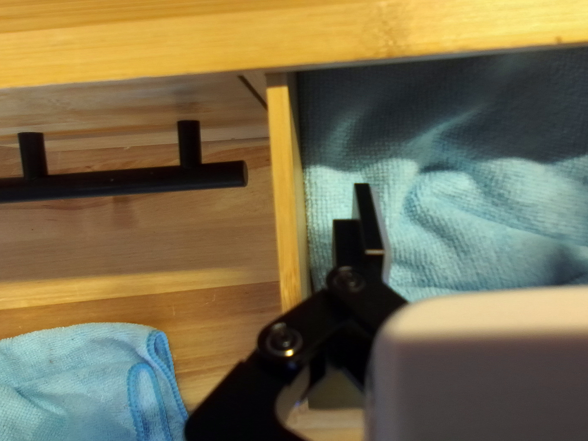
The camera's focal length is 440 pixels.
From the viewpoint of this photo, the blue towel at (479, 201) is 177 mm away.
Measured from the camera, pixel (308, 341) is 93 mm away.
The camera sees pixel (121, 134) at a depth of 228 mm.
